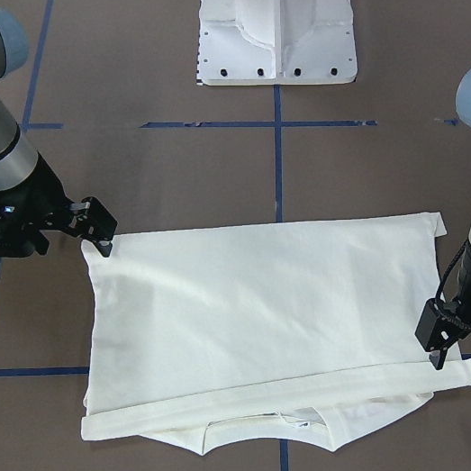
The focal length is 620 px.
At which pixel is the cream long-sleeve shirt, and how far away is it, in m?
(204, 340), 0.829 m
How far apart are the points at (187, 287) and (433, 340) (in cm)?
35.7
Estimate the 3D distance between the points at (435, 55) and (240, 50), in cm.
33.3
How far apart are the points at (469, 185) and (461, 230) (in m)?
0.09
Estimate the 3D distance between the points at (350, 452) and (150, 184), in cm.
49.3
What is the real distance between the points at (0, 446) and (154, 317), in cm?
24.4
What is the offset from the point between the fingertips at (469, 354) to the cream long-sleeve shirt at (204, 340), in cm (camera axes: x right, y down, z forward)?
-33.5, -0.9, 7.8
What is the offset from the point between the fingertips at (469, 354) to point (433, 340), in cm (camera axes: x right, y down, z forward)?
-5.5, -2.3, -6.7
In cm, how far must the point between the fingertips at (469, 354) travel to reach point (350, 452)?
19.5
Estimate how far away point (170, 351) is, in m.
0.82
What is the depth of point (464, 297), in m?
0.66
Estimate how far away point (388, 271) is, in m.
0.88
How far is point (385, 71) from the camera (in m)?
1.06
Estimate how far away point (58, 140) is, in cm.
96.8
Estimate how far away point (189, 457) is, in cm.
77.8
